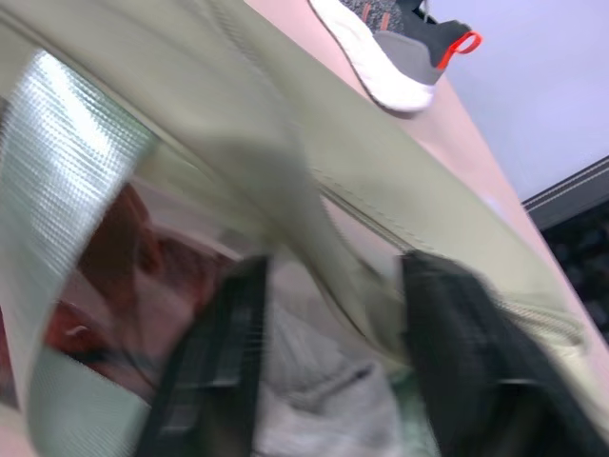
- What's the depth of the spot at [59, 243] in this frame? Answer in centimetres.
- 6.7cm
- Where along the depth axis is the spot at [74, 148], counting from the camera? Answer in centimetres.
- 6.5cm
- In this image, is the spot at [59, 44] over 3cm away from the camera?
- yep
